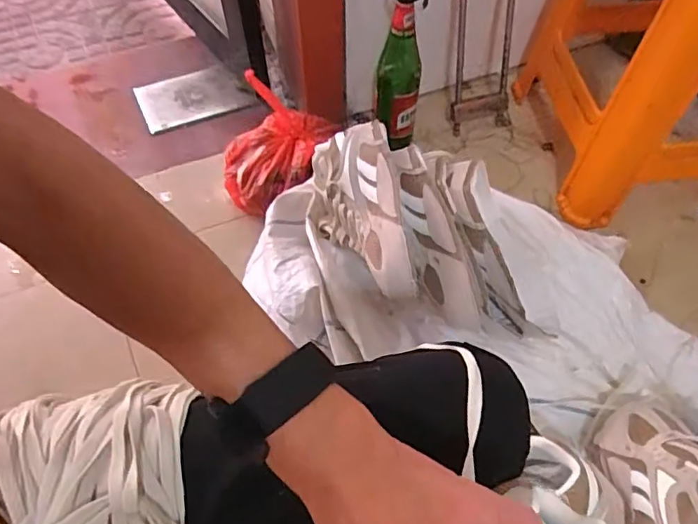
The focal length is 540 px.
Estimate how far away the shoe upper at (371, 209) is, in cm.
66.2
